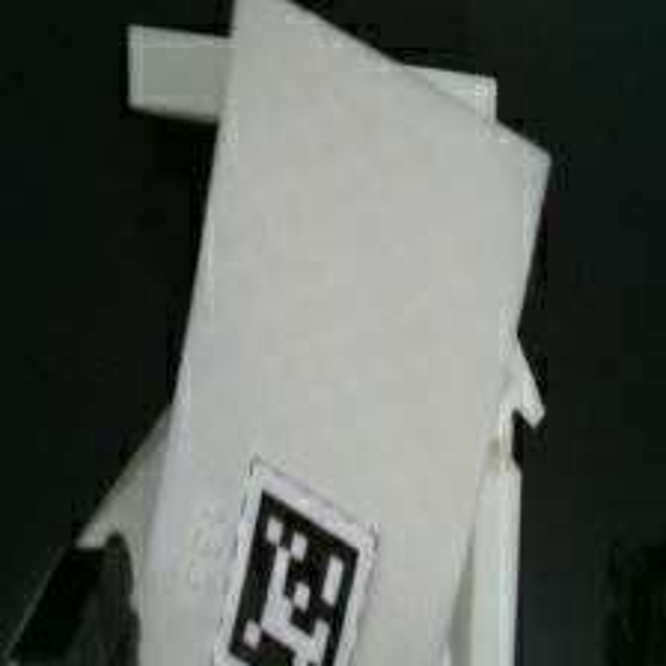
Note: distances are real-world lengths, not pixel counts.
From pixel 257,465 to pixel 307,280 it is 2.2 cm.
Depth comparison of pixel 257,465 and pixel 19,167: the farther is pixel 19,167.
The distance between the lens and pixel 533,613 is 28.1 cm.
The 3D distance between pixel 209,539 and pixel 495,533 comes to 8.4 cm.
